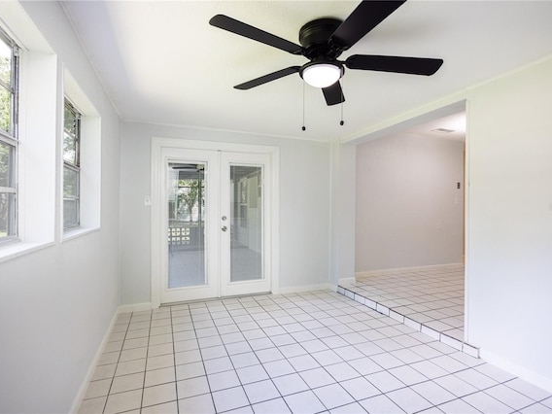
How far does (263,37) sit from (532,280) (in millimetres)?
2436

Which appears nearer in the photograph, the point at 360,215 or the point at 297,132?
the point at 297,132

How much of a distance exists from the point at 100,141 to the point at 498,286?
3.41 m

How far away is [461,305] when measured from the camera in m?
3.47

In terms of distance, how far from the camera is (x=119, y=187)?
10.9 ft

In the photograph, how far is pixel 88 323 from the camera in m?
2.02

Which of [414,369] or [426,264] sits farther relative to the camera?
[426,264]

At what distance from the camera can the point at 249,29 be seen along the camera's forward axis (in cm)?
131

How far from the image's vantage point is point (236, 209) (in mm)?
4006

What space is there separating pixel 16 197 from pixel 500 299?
3.20 meters

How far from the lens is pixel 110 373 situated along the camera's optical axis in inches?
83.5

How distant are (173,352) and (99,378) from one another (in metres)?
0.56

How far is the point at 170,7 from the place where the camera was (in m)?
1.49

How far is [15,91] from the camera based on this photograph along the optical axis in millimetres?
1288

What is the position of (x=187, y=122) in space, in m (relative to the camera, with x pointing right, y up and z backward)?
(-1.10, 1.04, -3.53)

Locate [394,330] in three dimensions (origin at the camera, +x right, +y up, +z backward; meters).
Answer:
(1.21, -1.27, -2.94)

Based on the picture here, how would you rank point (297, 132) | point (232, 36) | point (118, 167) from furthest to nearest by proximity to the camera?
point (297, 132) → point (118, 167) → point (232, 36)

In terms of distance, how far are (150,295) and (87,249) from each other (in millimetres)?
1710

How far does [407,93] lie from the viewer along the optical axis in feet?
8.52

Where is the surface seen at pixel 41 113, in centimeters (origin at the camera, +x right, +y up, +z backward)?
(-113, 45, -136)

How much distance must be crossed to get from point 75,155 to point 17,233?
41.1 inches

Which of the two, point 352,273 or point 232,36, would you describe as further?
point 352,273

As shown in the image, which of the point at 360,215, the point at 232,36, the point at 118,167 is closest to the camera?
the point at 232,36
